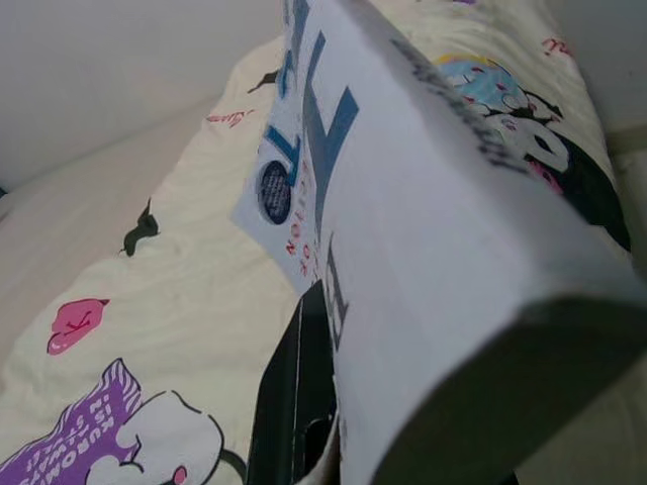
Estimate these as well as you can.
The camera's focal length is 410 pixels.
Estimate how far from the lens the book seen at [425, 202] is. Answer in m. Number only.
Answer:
0.051
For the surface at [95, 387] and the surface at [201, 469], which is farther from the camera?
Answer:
surface at [95, 387]
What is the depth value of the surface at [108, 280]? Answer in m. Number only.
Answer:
0.452
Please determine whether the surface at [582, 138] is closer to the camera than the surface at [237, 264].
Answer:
no
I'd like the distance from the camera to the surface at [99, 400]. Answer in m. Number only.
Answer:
0.317
